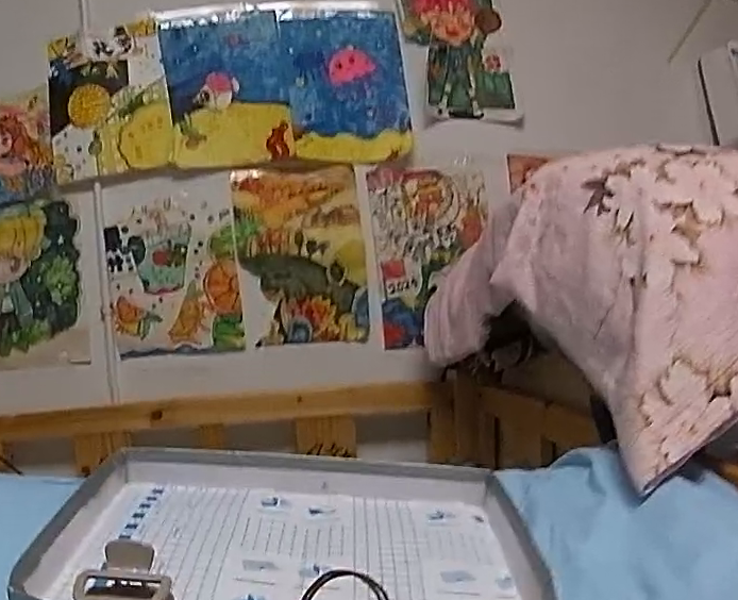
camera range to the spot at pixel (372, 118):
1.37m
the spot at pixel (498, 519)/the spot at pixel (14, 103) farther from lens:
The spot at pixel (14, 103)
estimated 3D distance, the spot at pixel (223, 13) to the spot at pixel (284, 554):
1.22m
